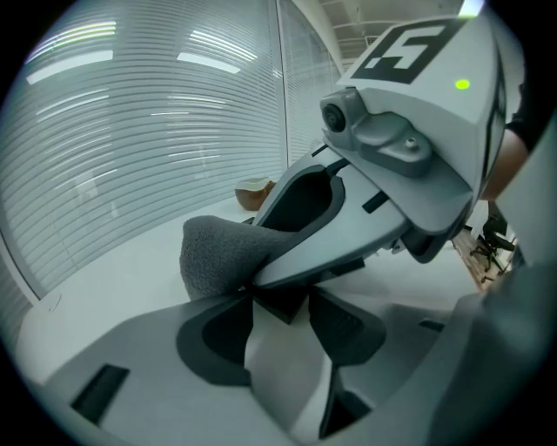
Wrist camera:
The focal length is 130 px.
[request] Along the viewing direction, how far away is the spot at [197, 274]?
A) 0.05 m
B) 0.09 m
[reply] B) 0.09 m
[request] Let me know the depth of the spot at [287, 326].
A) 0.20 m
B) 0.13 m
C) 0.06 m
D) 0.09 m
[reply] D) 0.09 m
[request] Camera-to-spot at [211, 254] range?
A) 0.09 m
B) 0.04 m
[reply] A) 0.09 m
[request] Find the depth of the spot at [317, 168].
A) 0.10 m
B) 0.04 m
C) 0.06 m
[reply] A) 0.10 m
[request] Is the spot at [171, 260] less than 0.32 m away from where the picture was taken?
A) No
B) Yes
[reply] B) Yes
[request] From this vantage point, how far off is the spot at [236, 228]?
A) 0.10 m
B) 0.07 m
C) 0.04 m
D) 0.16 m
[reply] A) 0.10 m
[request] How far is the spot at [245, 185] from me, looking through this camera?
A) 0.27 m
B) 0.12 m
C) 0.03 m
D) 0.06 m
[reply] A) 0.27 m
